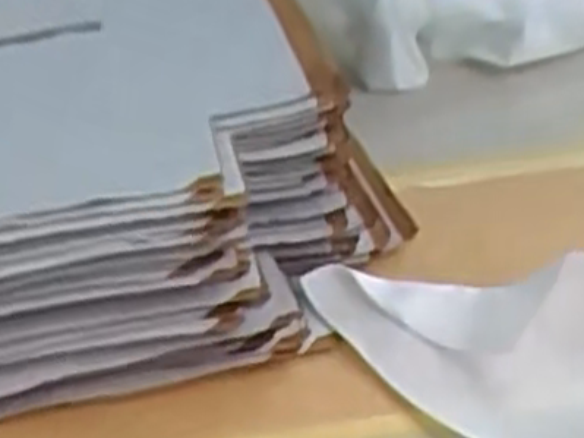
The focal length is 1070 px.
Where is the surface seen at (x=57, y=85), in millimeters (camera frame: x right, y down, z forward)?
(-105, -60, 481)

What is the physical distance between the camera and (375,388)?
430 mm

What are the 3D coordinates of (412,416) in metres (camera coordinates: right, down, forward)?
(0.046, 0.077, 0.417)

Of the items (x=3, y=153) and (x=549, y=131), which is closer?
(x=3, y=153)

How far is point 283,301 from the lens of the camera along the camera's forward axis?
441 mm

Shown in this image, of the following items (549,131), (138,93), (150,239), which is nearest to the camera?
(150,239)

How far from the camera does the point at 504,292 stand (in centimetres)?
46.0

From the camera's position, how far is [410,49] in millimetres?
602

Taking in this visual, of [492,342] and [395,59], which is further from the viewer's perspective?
[395,59]

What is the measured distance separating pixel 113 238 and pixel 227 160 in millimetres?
61

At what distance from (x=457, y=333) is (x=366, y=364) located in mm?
39

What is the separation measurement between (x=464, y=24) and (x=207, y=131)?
215mm

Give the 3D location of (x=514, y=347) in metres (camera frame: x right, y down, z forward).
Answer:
(0.087, 0.051, 0.429)

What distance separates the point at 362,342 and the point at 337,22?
0.283 m

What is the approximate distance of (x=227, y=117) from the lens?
1.480ft

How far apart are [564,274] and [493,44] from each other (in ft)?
0.759

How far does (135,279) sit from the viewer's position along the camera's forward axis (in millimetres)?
405

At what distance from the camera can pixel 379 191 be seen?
506mm

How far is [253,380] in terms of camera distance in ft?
1.423

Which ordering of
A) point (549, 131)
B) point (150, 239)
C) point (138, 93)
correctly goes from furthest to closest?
point (549, 131), point (138, 93), point (150, 239)

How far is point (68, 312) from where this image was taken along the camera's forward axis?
40.9cm

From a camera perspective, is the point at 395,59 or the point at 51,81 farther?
the point at 395,59
